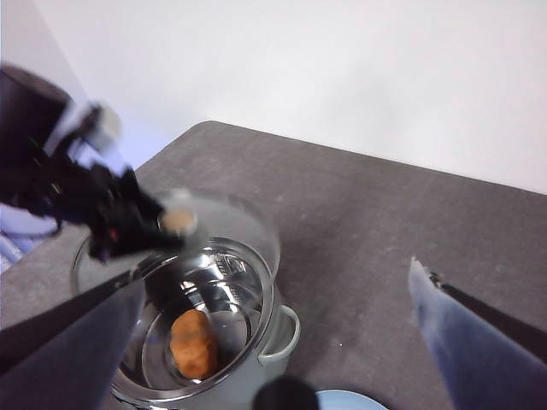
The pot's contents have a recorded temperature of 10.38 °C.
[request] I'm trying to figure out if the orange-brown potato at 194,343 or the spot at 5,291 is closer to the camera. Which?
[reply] The orange-brown potato at 194,343
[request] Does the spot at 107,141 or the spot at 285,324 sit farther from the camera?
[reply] The spot at 285,324
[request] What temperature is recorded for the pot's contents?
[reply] 10.38 °C
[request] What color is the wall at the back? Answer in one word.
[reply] White
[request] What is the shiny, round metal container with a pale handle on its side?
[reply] It is a cooking pot.
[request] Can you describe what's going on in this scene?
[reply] A black robotic arm on the left is holding a clear lid over a metal pot that has an orange-brown lumpy item inside. The pot stands on a dark grey surface in front of a pale wall. Part of a light blue round item shows at the bottom, and blurry gripper fingers frame the view on both sides.
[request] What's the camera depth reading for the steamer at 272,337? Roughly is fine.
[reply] 410 mm
